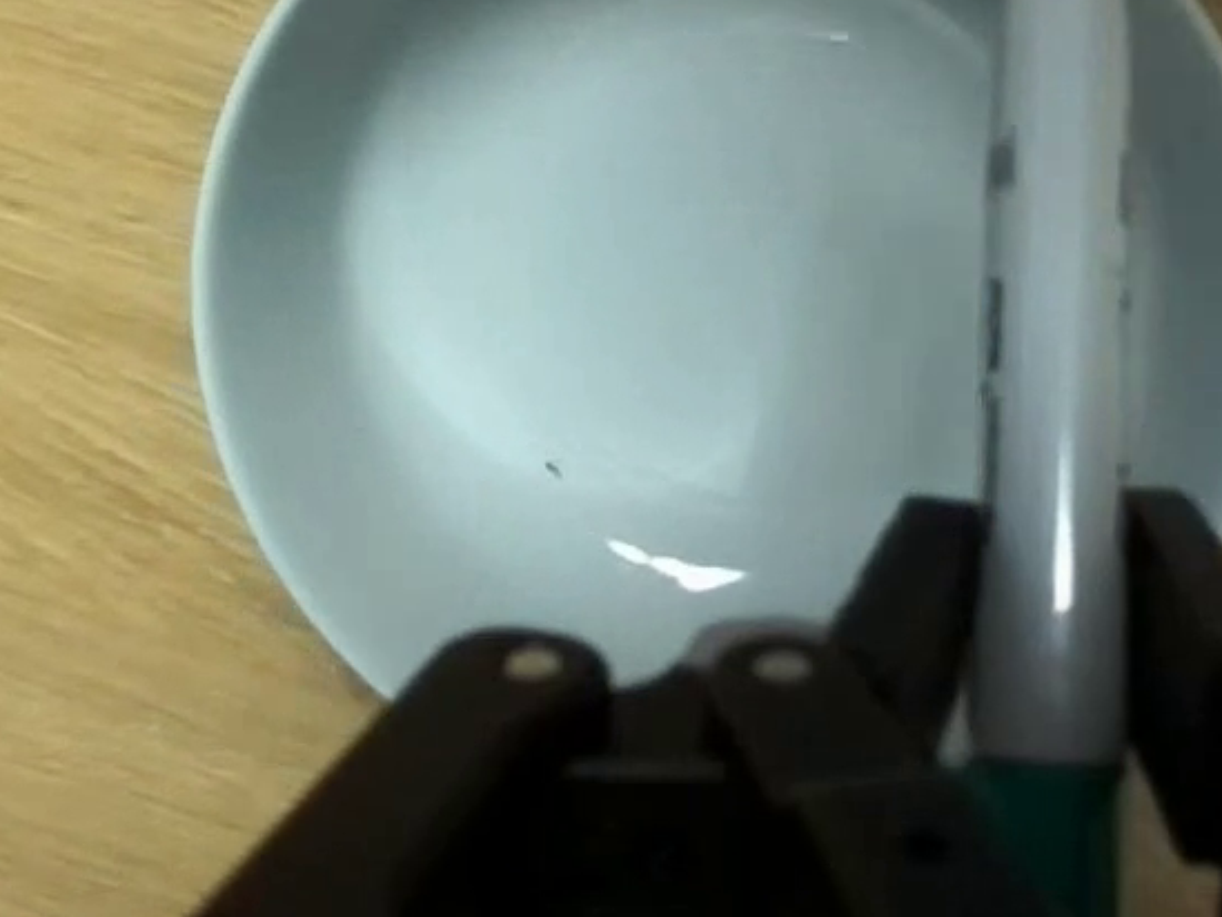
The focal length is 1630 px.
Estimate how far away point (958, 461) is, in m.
0.336
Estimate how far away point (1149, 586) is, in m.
0.152
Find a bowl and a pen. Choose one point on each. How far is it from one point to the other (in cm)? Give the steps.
Bowl: at (642, 245), depth ≈ 33.0 cm
Pen: at (1062, 245), depth ≈ 16.4 cm
Offset across the image ≈ 5.3 cm
Depth offset = 33.0 - 16.4 = 16.6 cm
Distance = sqrt(offset across the image^2 + depth offset^2) = sqrt(5.3^2 + 16.6^2) = 17.4 cm
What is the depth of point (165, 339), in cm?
35.1
